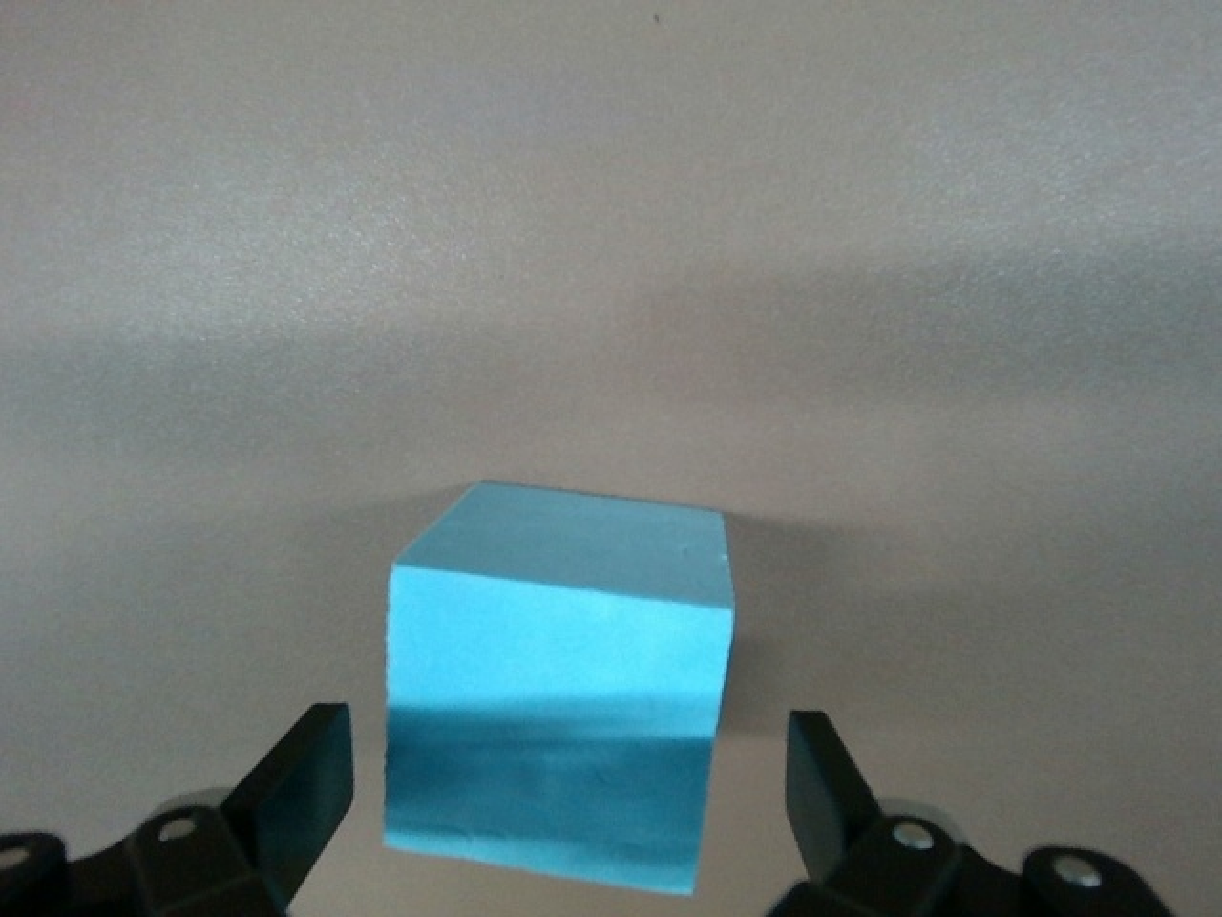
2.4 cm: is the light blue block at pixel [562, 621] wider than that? yes
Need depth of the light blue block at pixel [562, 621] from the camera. 13 cm
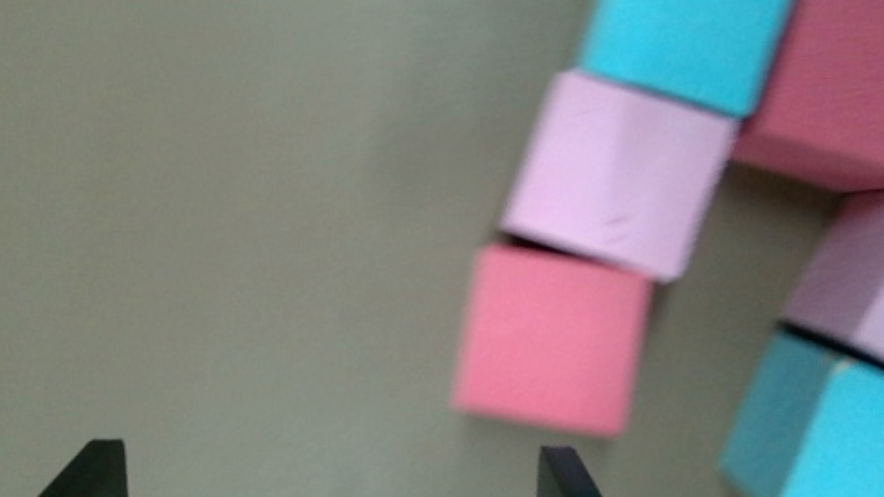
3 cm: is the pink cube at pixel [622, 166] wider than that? yes
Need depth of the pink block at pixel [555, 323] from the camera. 25 cm
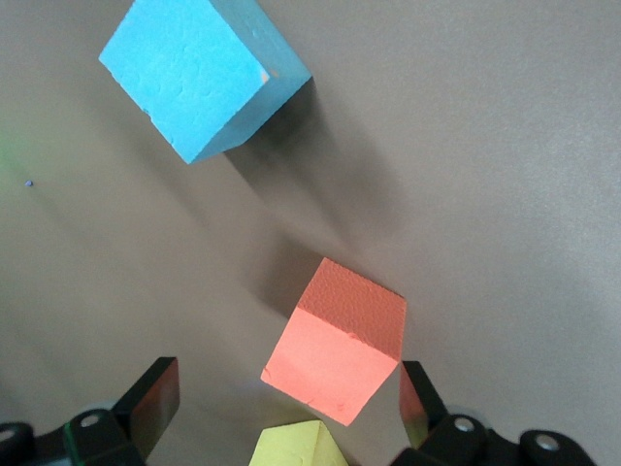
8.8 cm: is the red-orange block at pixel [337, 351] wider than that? no
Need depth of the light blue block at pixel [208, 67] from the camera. 16 cm
